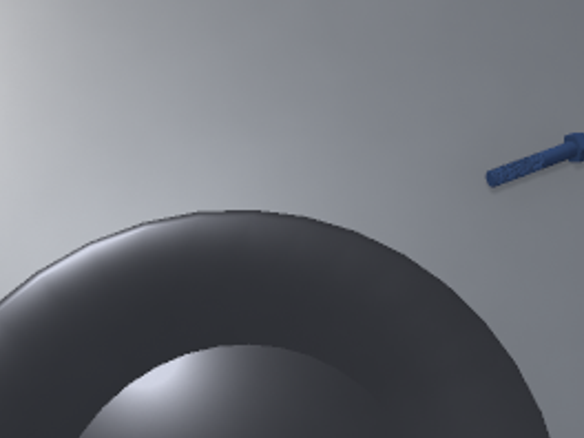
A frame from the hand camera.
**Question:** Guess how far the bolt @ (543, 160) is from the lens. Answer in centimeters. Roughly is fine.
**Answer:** Estimated at 31 cm.

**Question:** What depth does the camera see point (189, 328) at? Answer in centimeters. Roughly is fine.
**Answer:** Somewhere near 28 cm.

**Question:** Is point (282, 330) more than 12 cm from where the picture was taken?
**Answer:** yes

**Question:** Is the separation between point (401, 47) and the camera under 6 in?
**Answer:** no

